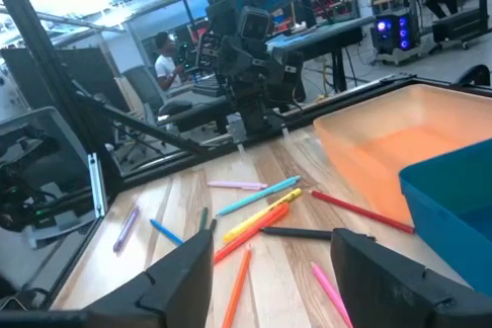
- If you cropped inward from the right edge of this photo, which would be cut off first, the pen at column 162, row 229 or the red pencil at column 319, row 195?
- The red pencil
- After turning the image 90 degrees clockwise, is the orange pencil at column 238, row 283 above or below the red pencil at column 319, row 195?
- Above
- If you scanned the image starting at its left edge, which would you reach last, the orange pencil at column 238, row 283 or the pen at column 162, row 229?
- The orange pencil
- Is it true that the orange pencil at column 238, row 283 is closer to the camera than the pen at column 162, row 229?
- Yes
